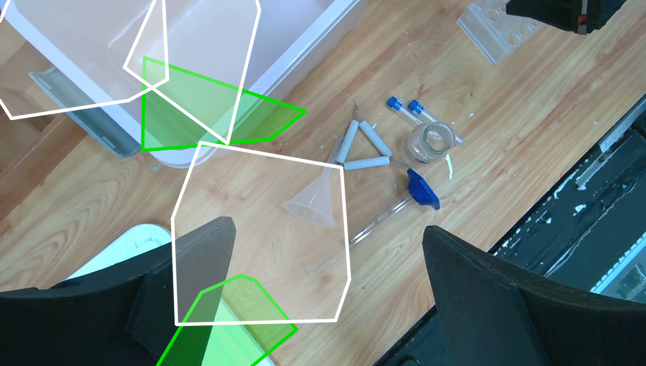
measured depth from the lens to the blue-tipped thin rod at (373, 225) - 405 mm
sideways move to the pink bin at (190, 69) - 175 mm to the left
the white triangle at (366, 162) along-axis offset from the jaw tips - 195 mm
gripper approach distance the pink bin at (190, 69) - 284 mm
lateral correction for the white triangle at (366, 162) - Right
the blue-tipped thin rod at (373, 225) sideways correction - 53 mm to the right
